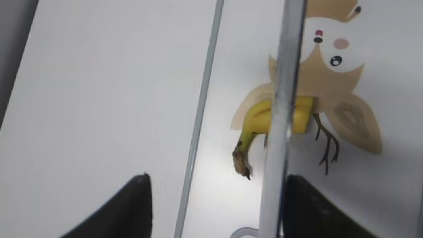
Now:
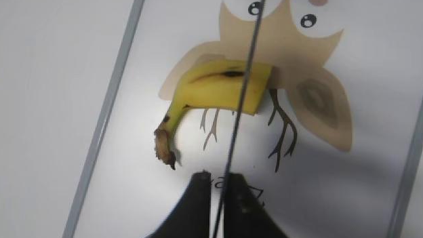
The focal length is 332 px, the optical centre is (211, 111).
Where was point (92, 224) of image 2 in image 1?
[194, 225]
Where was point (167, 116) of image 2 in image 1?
[240, 141]
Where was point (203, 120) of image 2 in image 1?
[266, 142]
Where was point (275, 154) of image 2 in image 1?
[324, 161]
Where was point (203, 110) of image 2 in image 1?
[265, 135]
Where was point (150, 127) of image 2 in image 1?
[228, 151]
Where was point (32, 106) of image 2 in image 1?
[142, 144]
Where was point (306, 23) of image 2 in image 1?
[335, 62]
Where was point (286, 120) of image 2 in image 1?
[329, 135]
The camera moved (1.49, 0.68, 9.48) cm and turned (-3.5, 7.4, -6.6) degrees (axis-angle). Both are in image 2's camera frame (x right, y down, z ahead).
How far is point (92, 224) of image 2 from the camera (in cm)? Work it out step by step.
In image 1: (194, 225)
Lens distortion: small
Corrected for the turn = (194, 225) rotated by (3.5, -7.4, 6.6) degrees = (139, 199)
Parallax in x = 139 − 92 = 47 px
Pixels from centre = 139 − 211 = -72 px
Depth = (focal length × move right − pixels from centre × move ahead) ÷ parallax = (332 × 1.49 − (-72) × 9.48) ÷ 47 = (494.68 − (-682.56)) ÷ 47 = 1177.24 ÷ 47 = 25.0 cm
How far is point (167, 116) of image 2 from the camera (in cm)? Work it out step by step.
In image 1: (240, 141)
Lens distortion: small
Corrected for the turn = (240, 141) rotated by (3.5, -7.4, 6.6) degrees = (195, 121)
Parallax in x = 195 − 167 = 28 px
Pixels from centre = 195 − 211 = -16 px
Depth = (focal length × move right − pixels from centre × move ahead) ÷ parallax = (332 × 1.49 − (-16) × 9.48) ÷ 28 = (494.68 − (-151.68)) ÷ 28 = 646.36 ÷ 28 = 23.1 cm
